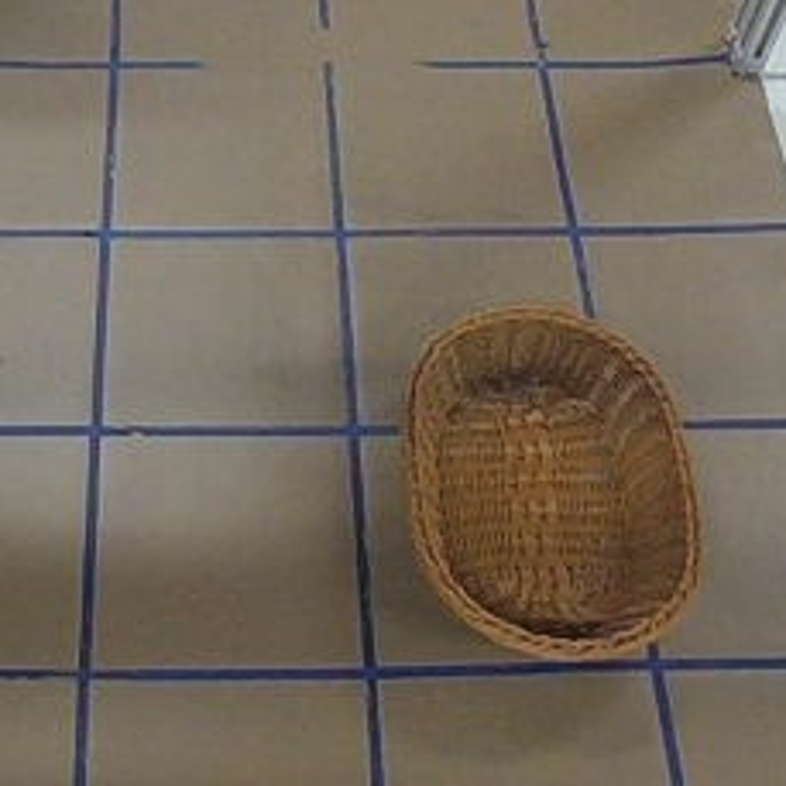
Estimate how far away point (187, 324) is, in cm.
124.8
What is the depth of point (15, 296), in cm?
126.3
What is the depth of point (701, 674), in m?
1.058
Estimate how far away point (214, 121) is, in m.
1.385
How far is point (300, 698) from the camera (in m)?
1.054
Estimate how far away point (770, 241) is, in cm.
129.1
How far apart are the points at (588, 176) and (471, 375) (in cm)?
31.7
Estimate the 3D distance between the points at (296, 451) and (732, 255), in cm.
49.9
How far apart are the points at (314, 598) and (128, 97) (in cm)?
63.3
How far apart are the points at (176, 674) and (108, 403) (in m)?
0.282
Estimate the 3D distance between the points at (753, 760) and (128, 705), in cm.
51.0
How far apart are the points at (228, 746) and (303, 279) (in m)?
0.491
